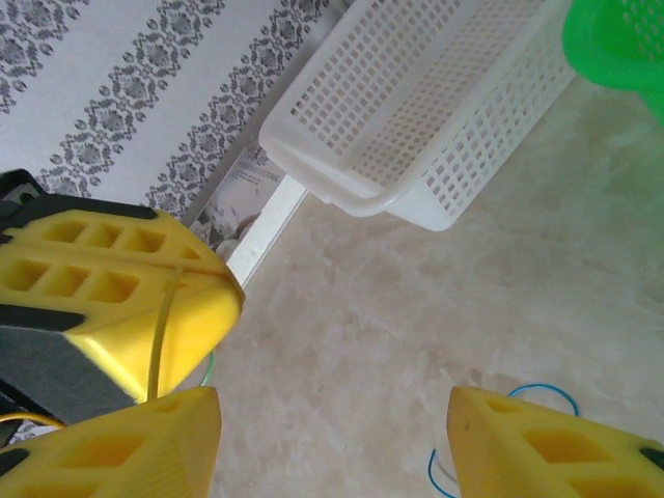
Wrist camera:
**Question:** Is the white basket at <415, 125> less than 300 mm away from where the picture was taken?
[A] Yes [B] No
**Answer:** [B] No

**Question:** 800 mm — is the spot at pixel <256, 395> closer than that to the camera?
[A] No [B] Yes
**Answer:** [B] Yes

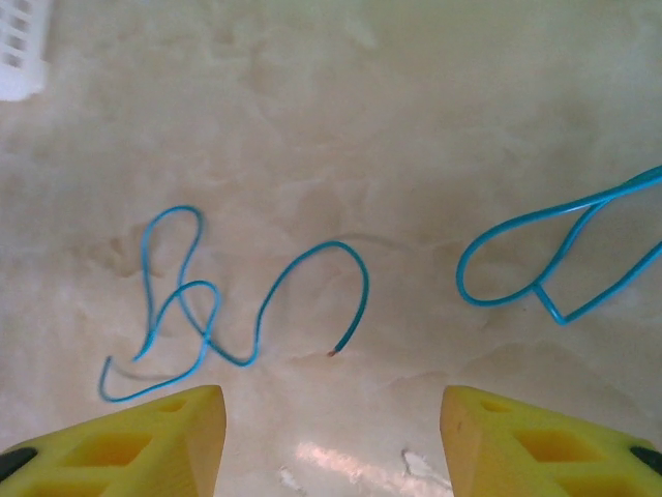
**Question:** Is the spot at pixel <186, 472> less than 100 mm away from where the picture was taken?
[A] Yes [B] No
**Answer:** [A] Yes

**Question:** 94 mm — is the spot at pixel <298, 26> closer than that to the camera?
[A] No [B] Yes
**Answer:** [A] No

